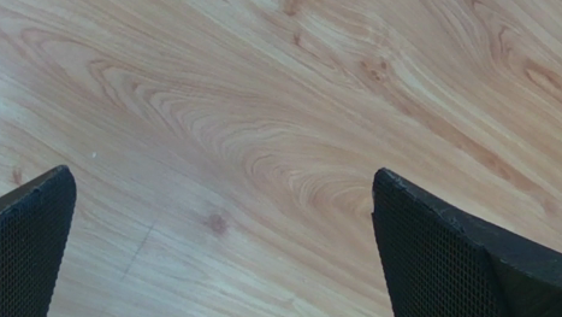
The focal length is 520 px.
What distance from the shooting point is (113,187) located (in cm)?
32.0

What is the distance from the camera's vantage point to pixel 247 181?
36.3cm

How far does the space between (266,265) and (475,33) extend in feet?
0.861

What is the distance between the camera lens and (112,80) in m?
0.313

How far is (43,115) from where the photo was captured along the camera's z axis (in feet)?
0.973

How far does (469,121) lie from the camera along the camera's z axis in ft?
1.486

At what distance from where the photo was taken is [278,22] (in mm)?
363

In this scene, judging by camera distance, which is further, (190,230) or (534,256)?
(190,230)

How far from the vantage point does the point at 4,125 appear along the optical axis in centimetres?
28.7

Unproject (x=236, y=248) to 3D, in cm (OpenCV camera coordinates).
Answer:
(-3.2, 6.2, 36.4)

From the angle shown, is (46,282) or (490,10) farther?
(490,10)

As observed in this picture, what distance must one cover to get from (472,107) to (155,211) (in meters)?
0.280

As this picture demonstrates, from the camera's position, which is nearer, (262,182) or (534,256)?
(534,256)

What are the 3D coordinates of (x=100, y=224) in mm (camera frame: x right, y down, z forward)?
(-113, 41, 318)

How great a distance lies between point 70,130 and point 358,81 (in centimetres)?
21.2

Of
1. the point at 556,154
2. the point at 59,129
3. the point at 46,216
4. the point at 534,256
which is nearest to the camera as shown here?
the point at 534,256

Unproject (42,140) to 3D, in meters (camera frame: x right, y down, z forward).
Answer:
(-0.143, -0.010, 0.298)

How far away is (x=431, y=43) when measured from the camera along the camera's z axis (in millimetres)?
428

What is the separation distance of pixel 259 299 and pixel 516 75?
0.979 ft

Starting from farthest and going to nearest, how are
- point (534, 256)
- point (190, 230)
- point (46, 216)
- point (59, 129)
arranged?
point (190, 230), point (59, 129), point (46, 216), point (534, 256)

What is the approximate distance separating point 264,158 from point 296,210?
0.046 metres

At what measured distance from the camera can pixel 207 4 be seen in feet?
1.106

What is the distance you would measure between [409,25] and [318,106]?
4.15 inches
